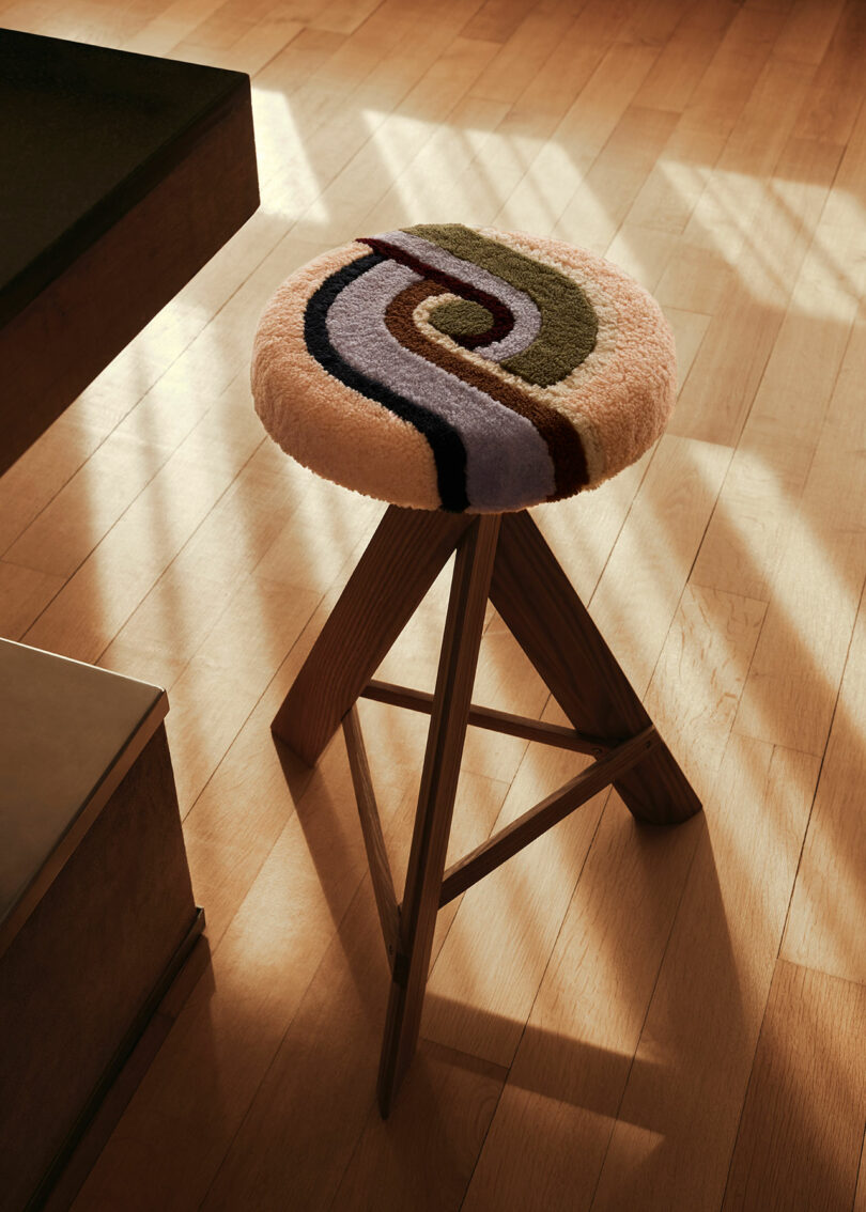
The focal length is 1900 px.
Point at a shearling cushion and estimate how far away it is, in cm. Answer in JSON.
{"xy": [463, 370], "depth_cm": 150.7}
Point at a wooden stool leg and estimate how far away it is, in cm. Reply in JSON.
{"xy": [436, 802], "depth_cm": 165.8}
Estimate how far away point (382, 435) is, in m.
1.47
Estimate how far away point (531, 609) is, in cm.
174.5
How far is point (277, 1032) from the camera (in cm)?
179.1
